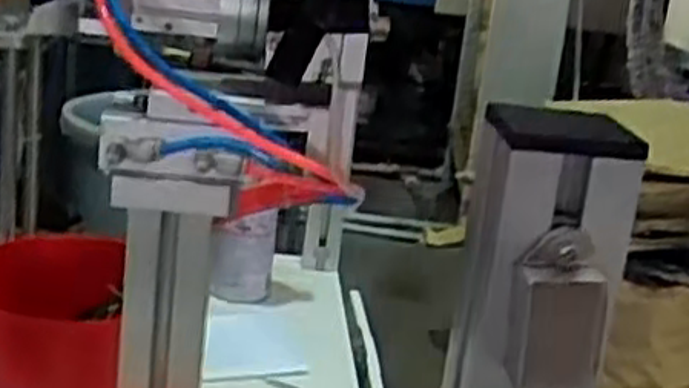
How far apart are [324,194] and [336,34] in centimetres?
7.7

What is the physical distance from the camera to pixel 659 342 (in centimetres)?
201.7

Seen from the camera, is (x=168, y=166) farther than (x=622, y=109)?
No

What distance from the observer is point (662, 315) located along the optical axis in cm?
200.6

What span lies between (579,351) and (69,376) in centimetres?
50.2

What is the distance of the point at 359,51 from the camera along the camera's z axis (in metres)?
0.452

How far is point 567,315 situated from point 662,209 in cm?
183.8

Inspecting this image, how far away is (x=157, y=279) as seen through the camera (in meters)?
0.554

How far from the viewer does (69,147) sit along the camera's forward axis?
239.0 cm

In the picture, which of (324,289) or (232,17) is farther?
(324,289)

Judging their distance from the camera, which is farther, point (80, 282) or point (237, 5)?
point (80, 282)

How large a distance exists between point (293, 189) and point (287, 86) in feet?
0.167

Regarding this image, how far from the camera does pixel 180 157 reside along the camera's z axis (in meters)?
0.471

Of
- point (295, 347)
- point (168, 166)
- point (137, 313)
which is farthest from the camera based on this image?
point (295, 347)

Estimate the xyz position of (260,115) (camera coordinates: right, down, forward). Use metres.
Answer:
(-0.039, -0.036, 0.473)

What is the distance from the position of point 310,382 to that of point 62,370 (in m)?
0.221

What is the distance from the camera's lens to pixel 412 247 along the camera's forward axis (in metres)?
2.949

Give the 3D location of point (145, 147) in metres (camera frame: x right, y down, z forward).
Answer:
(-0.093, -0.022, 0.475)

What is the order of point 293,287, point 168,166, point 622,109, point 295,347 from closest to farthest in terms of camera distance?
point 168,166
point 295,347
point 293,287
point 622,109

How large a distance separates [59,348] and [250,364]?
19.3 cm

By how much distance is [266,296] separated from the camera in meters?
1.004

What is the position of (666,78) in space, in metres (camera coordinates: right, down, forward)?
(0.811, -0.291, 2.656)

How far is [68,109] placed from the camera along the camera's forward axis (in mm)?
2350
